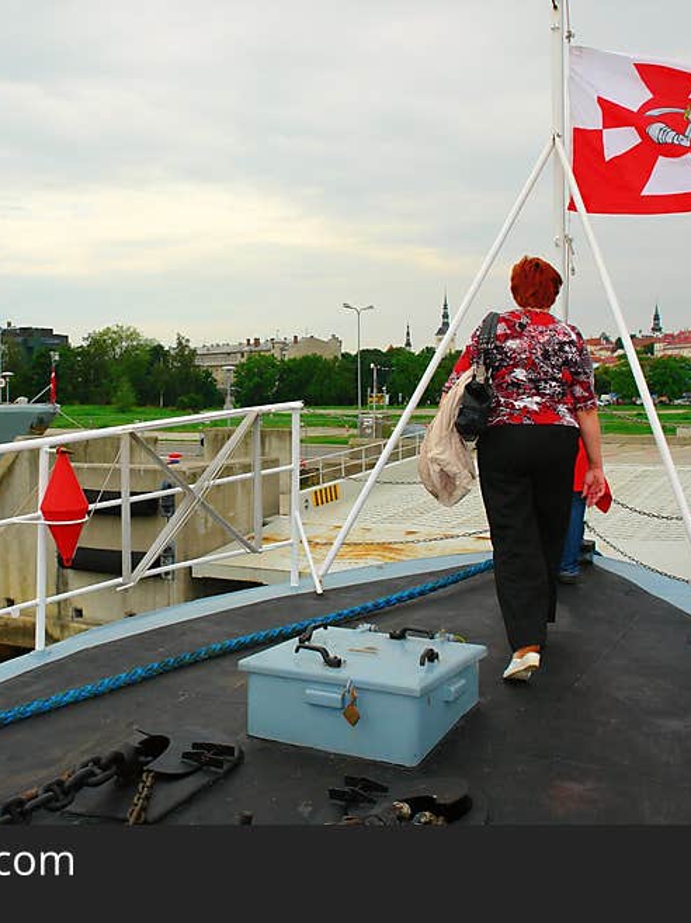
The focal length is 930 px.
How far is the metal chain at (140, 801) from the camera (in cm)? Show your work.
Opposite edges: (149, 771), (133, 825)
True size ≈ 14.1 cm
Size in the image = √((149 - 133)² + (825 - 771)²) = 56 px
Distance from the camera = focal length · true size / size in the image = 930 · 14.1 / 56 = 234.2 cm
